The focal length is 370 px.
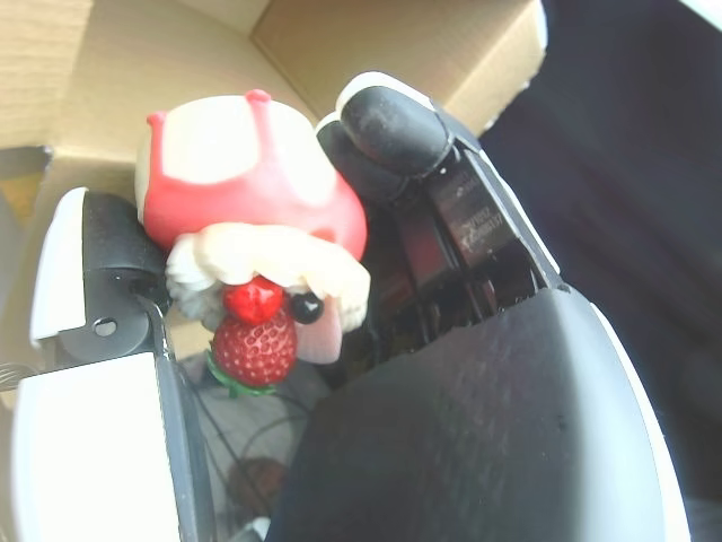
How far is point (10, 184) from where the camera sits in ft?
0.833

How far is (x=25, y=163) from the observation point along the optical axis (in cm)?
25.4

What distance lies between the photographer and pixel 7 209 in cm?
27.0

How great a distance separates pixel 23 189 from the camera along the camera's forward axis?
0.258 meters

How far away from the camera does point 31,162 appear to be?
10.06 inches

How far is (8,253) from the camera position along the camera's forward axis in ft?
0.979
